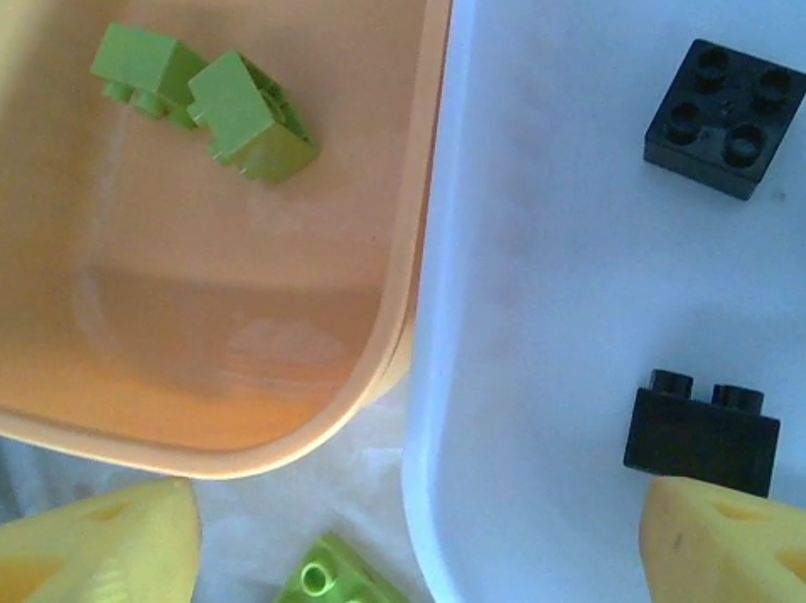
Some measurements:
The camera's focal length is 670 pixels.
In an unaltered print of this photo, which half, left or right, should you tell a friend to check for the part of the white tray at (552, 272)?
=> right
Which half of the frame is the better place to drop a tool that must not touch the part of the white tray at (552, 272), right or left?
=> left
